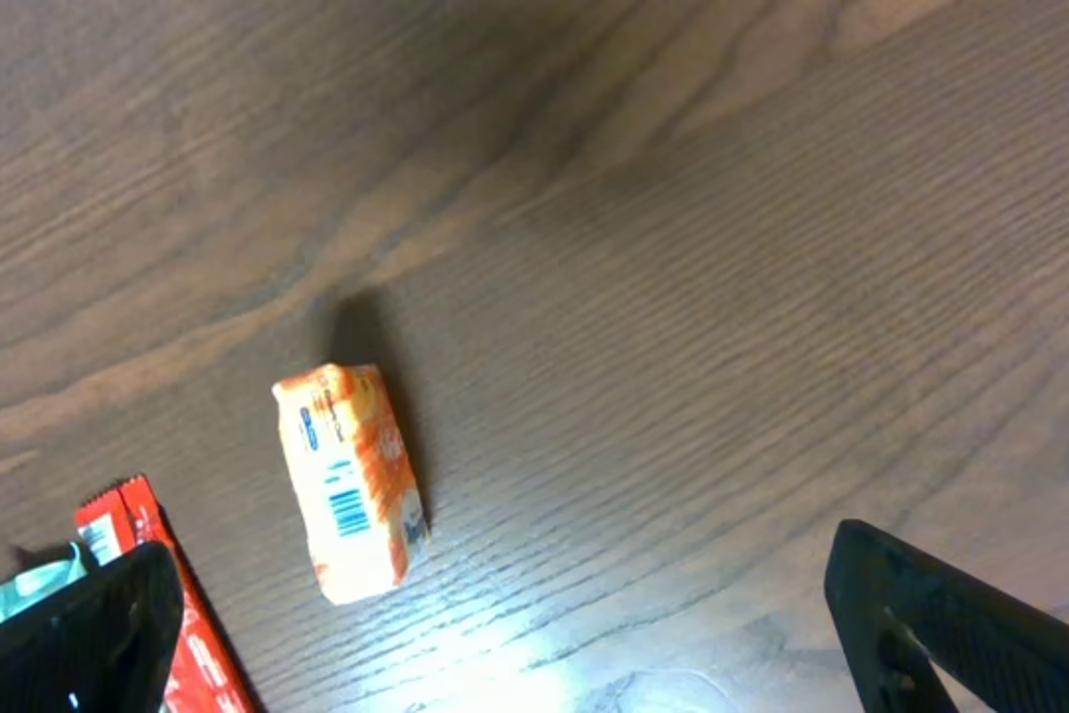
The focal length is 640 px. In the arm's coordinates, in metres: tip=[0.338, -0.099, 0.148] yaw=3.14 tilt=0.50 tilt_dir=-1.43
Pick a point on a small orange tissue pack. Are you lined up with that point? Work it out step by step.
Small orange tissue pack: at (351, 474)
Spot straight below the gripper: (523, 468)
Error right in the image ≈ -0.053 m
Error up in the image ≈ 0.003 m
Image right, in the arm's axes = (cos(yaw), sin(yaw)) = (cos(3.14), sin(3.14)) = (-1.000, 0.002)
Image up, in the arm's axes = (-sin(yaw), cos(yaw)) = (-0.002, -1.000)
Move = error right * image right + error up * image up = -0.053 * (-1.000, 0.002) + 0.003 * (-0.002, -1.000) = (0.053, -0.003) m
Target = tip + move = (0.338, -0.099) + (0.053, -0.003) = (0.391, -0.102) m
Distance to move = sqrt(0.053^2 + (-0.003)^2) = 0.053 m
Lined up (within 0.02 m)? 0.053 >= 0.02, so no
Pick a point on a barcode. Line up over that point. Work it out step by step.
Barcode: at (96, 533)
Spot straight below the gripper: (523, 468)
Error right in the image ≈ -0.176 m
Error up in the image ≈ -0.029 m
Image right, in the arm's axes = (cos(yaw), sin(yaw)) = (cos(3.14), sin(3.14)) = (-1.000, 0.002)
Image up, in the arm's axes = (-sin(yaw), cos(yaw)) = (-0.002, -1.000)
Move = error right * image right + error up * image up = -0.176 * (-1.000, 0.002) + (-0.029) * (-0.002, -1.000) = (0.176, 0.029) m
Target = tip + move = (0.338, -0.099) + (0.176, 0.029) = (0.514, -0.070) m
Distance to move = sqrt(0.176^2 + 0.029^2) = 0.178 m
Lined up before moving (within 0.02 m)? 0.178 >= 0.02, so no
